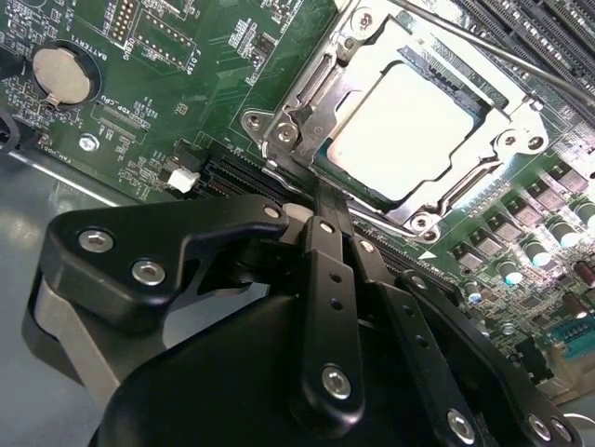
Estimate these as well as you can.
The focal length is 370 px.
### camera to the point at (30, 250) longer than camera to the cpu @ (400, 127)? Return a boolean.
True

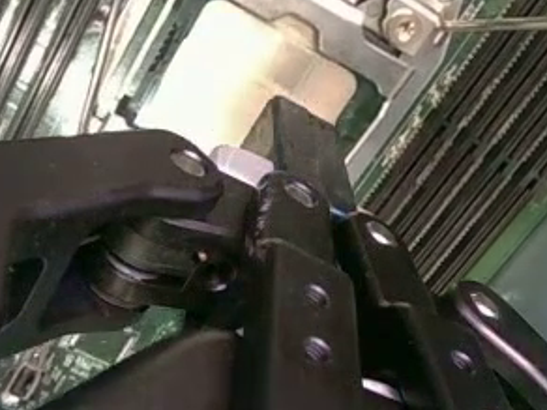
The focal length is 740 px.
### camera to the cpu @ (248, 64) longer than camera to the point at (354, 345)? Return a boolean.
True

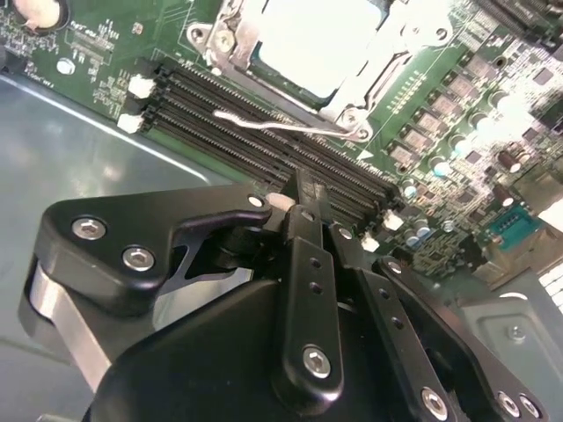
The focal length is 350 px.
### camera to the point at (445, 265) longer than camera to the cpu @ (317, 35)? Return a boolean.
True

